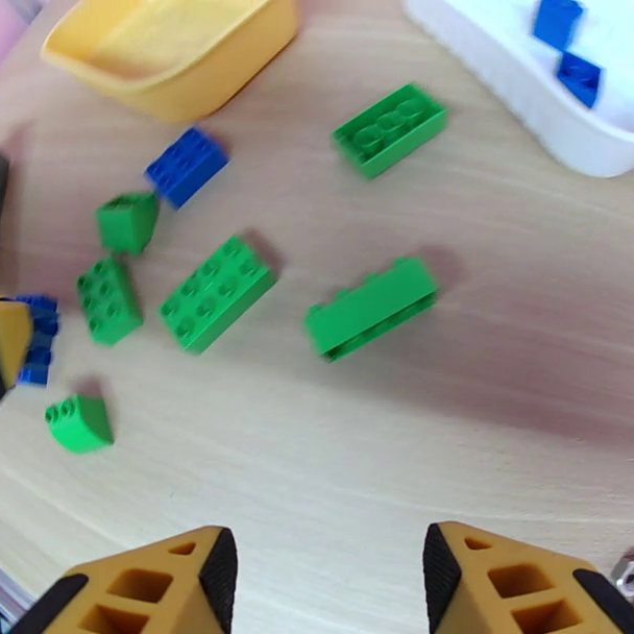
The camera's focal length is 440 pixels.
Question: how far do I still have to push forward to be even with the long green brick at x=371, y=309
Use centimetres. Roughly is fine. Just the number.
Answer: 13

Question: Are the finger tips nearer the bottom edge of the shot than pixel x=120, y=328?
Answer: yes

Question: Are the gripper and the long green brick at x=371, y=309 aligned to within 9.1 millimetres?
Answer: no

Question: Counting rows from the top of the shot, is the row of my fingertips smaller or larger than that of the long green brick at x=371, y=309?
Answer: larger

